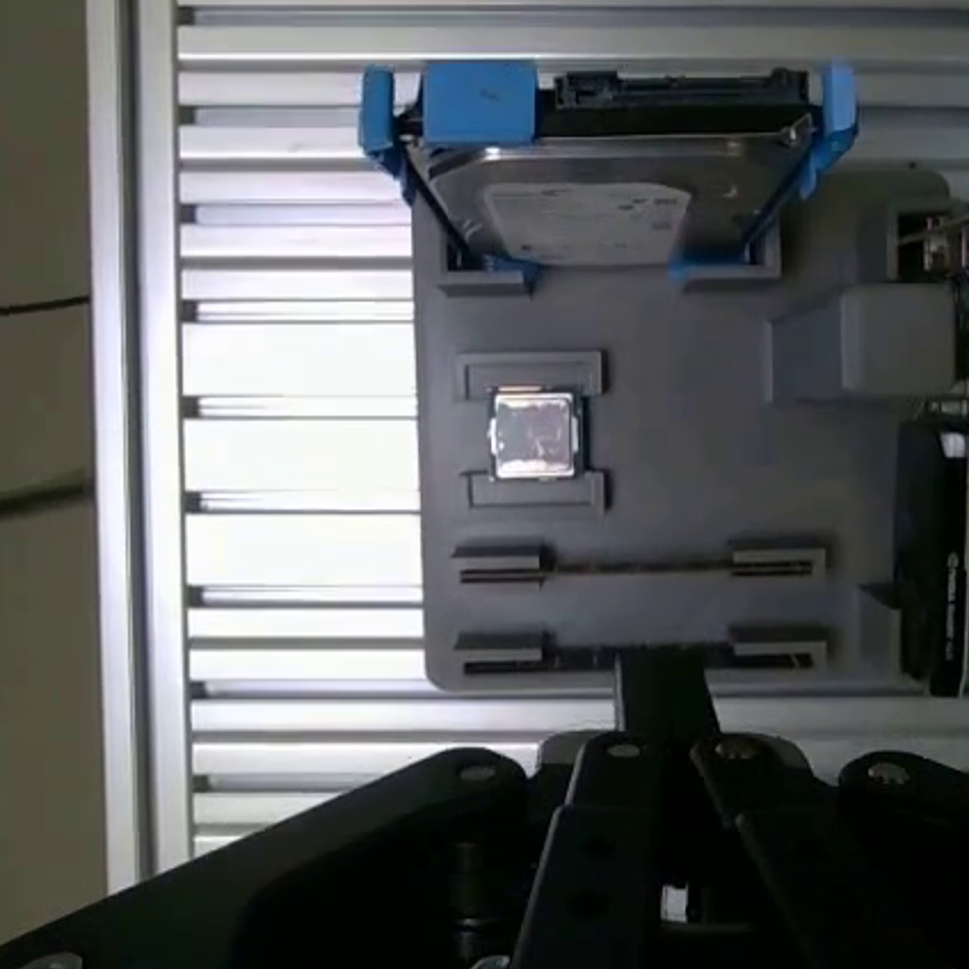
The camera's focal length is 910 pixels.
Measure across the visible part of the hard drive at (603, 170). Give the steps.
Real size ~ 11.2 cm
Edges: (387, 170), (823, 170)
Size in the image = 823 - 387 = 436 px
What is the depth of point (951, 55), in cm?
36.4
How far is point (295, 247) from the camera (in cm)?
36.7
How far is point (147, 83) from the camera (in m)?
0.36
